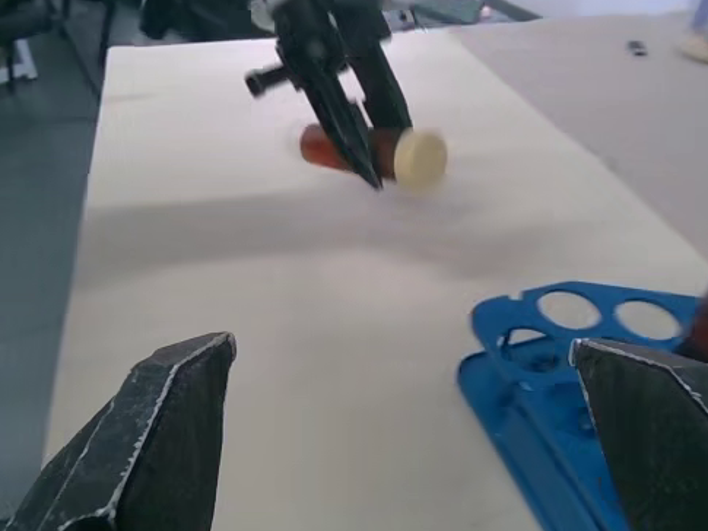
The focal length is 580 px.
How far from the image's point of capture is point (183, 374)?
0.250ft

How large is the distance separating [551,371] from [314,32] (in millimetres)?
210

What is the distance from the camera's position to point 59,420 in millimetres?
256

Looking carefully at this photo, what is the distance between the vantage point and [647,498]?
78mm

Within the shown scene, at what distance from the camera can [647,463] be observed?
78 millimetres

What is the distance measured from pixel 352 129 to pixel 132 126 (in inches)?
10.03

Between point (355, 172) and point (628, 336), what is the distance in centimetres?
16.9

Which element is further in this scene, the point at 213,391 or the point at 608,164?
the point at 608,164

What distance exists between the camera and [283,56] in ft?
1.066

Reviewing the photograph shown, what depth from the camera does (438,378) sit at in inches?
10.94

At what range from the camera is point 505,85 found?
1.859 ft

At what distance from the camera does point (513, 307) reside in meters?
0.253

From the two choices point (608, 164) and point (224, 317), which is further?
point (608, 164)

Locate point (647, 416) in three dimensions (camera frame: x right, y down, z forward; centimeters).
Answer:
(4.1, 2.1, 7.9)

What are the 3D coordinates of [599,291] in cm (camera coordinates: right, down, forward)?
(11.4, 1.2, 26.5)

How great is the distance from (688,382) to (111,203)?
0.388 m

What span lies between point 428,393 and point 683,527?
0.669 feet

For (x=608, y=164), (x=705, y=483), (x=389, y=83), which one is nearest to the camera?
(x=705, y=483)

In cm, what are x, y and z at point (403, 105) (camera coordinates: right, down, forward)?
(3.0, -9.5, 34.6)

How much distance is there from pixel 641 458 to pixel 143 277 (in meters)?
0.302

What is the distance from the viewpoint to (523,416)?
0.747 feet

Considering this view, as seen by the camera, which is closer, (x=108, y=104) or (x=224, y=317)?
(x=224, y=317)

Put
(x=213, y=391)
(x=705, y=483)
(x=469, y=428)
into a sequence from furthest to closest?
(x=469, y=428), (x=213, y=391), (x=705, y=483)
